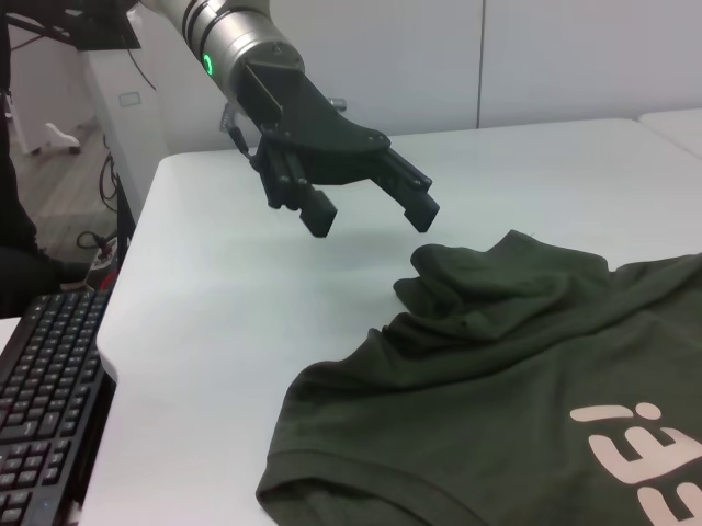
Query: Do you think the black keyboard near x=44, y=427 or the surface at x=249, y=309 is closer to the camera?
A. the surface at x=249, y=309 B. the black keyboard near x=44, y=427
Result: A
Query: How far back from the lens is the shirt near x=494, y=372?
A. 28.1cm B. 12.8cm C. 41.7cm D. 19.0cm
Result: C
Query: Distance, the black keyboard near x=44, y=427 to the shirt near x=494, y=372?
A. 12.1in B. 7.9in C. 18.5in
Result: C
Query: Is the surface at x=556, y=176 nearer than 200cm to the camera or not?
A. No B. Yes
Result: B
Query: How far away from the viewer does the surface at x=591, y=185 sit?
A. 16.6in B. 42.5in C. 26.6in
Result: C
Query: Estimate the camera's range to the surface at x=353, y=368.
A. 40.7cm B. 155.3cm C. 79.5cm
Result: A
